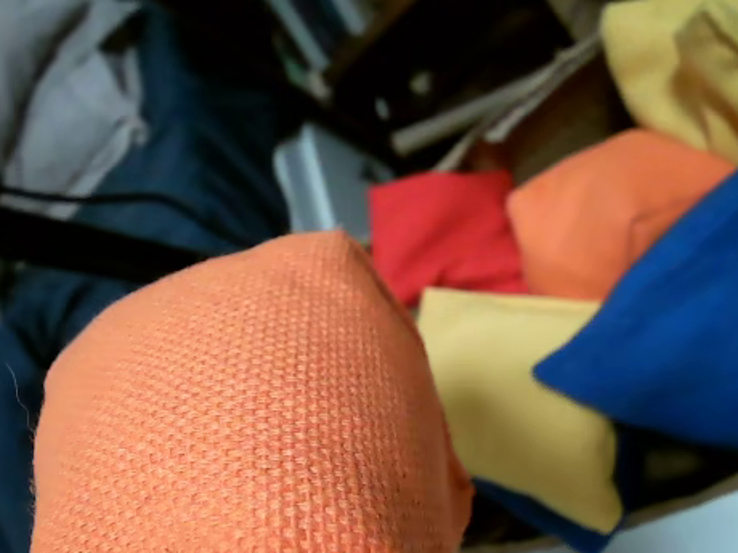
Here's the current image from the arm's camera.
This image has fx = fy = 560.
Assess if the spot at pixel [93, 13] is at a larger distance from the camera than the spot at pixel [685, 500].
yes

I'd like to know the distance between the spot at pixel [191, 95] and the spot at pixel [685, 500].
approx. 27.7 inches

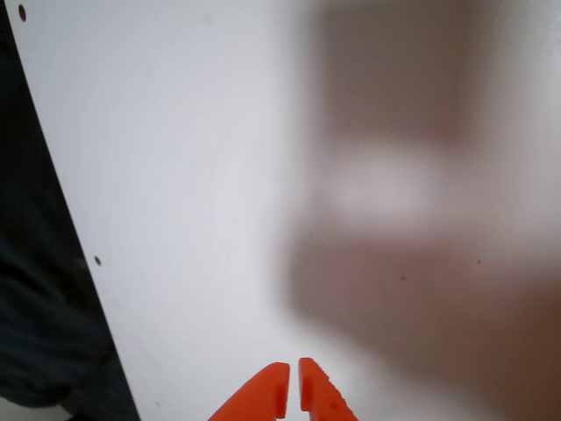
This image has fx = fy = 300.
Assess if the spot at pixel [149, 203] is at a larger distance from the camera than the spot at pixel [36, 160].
no

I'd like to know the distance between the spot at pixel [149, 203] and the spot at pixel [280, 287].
approx. 3.0 inches

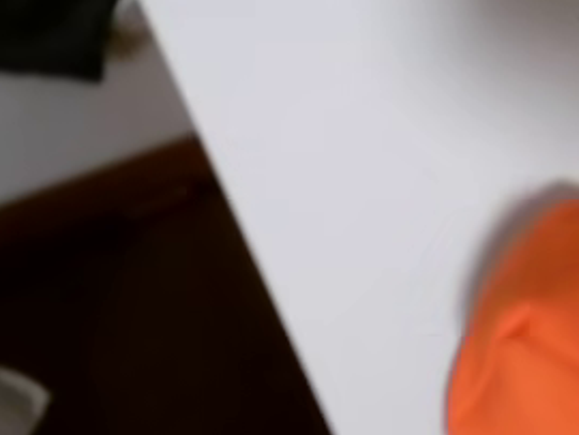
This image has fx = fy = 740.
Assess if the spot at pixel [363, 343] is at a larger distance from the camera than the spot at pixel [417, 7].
yes

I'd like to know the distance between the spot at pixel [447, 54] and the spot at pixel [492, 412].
approx. 4.7 inches

